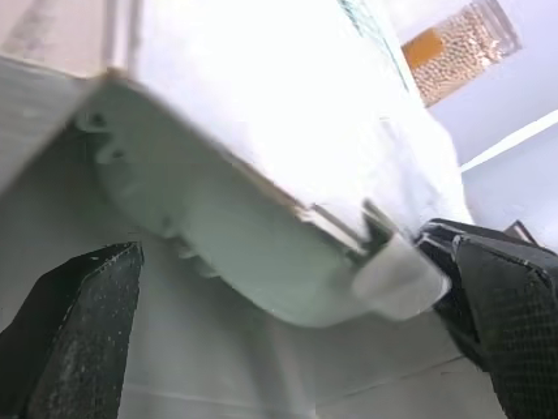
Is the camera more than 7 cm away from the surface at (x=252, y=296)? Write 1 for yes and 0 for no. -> 1
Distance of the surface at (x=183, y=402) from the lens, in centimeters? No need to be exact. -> It's roughly 15 cm from the lens.
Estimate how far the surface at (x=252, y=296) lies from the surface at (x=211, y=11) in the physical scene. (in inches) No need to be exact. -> Best guess: 3 in.
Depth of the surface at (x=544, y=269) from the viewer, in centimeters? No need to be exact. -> Its depth is about 7 cm.
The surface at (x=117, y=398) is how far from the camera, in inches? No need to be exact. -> The camera is 3 in from the surface at (x=117, y=398).
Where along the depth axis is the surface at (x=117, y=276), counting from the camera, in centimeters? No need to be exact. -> Its depth is about 9 cm.
